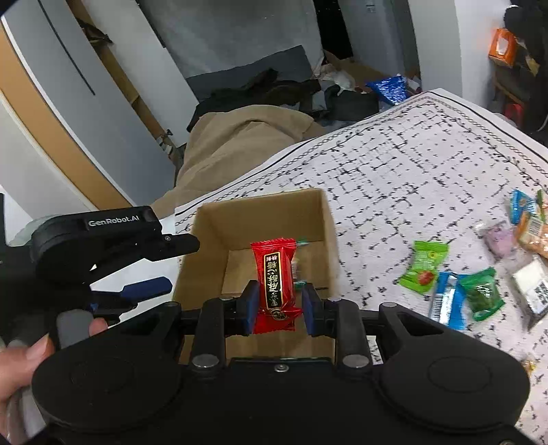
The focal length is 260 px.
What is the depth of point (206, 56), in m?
1.406
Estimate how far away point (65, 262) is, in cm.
10.1
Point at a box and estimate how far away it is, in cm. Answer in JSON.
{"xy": [225, 227], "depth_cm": 32.1}
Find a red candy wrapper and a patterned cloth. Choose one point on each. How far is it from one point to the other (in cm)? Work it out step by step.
Red candy wrapper: at (278, 313), depth ≈ 12.9 cm
Patterned cloth: at (434, 166), depth ≈ 34.1 cm
Gap in the image plane ≈ 28.0 cm
Depth gap = 34.1 - 12.9 = 21.2 cm
Distance = sqrt(gap in the image plane^2 + depth gap^2) = sqrt(28.0^2 + 21.2^2) = 35.1 cm
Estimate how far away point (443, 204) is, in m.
0.296
